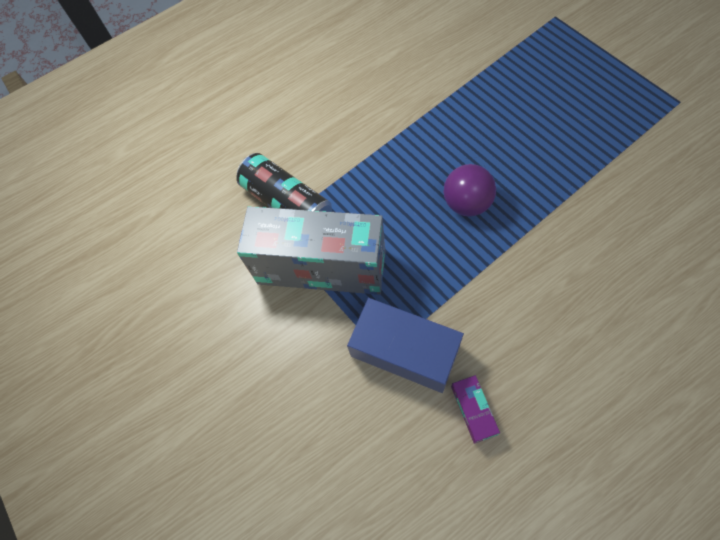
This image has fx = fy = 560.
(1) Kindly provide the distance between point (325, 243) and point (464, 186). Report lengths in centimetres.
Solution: 19.2 centimetres
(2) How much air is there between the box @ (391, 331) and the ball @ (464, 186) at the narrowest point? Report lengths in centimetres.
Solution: 15.6 centimetres
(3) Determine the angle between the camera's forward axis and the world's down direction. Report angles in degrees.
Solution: 24°
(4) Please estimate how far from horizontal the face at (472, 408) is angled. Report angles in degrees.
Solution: 0°
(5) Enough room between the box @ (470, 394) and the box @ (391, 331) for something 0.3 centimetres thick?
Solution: yep
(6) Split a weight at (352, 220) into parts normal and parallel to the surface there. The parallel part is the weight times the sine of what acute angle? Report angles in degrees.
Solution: 0°
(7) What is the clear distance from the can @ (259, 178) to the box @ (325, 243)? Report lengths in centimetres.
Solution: 0.6 centimetres
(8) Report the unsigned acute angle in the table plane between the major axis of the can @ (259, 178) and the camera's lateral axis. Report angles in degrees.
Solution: 40°
